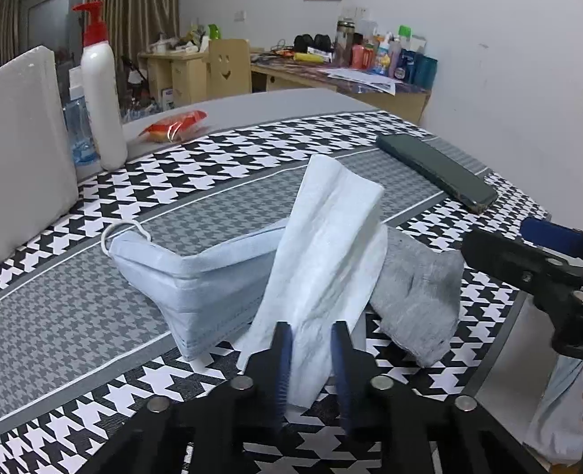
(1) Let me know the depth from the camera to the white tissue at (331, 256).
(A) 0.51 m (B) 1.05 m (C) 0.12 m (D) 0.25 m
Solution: (C) 0.12 m
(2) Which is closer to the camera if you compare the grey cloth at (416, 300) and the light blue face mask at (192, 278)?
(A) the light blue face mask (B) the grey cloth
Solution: (A) the light blue face mask
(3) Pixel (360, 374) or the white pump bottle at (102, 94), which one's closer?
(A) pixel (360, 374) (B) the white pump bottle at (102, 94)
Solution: (A) pixel (360, 374)
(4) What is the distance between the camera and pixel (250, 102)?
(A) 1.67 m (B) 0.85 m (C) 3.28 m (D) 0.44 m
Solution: (D) 0.44 m
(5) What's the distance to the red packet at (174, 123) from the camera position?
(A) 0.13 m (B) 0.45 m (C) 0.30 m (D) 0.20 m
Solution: (C) 0.30 m
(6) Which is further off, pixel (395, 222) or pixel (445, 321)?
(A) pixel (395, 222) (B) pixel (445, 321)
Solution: (A) pixel (395, 222)
